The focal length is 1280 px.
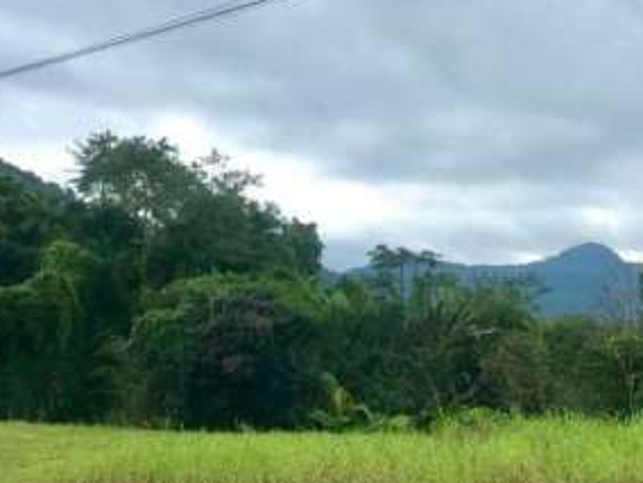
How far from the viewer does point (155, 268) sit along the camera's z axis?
5792cm

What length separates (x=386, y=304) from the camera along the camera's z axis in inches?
2107

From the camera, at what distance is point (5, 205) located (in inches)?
2302

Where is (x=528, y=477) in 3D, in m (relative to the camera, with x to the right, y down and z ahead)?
(2.08, 2.37, 12.71)

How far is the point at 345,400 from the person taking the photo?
150 ft

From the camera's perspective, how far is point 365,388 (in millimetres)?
51442

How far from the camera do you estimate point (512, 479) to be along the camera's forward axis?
1278cm

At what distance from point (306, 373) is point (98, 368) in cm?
1191

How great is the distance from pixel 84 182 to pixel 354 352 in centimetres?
1622

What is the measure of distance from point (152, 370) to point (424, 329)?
11585 millimetres

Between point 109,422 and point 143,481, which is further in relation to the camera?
point 109,422

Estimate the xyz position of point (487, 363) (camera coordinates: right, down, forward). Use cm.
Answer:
(663, 488, 5065)

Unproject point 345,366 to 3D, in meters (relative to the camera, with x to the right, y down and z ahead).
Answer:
(0.96, 5.07, 51.70)

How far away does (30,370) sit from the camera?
186 ft

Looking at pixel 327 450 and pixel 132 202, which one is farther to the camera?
pixel 132 202

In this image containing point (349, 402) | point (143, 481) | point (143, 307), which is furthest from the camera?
point (143, 307)

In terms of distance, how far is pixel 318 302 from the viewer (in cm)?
5183

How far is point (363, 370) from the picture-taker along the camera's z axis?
52.3 meters

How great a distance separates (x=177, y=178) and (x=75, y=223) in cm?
515

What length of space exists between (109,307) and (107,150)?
7557 millimetres

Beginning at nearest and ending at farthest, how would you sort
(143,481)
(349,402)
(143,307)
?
(143,481), (349,402), (143,307)

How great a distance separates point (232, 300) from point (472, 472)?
117ft
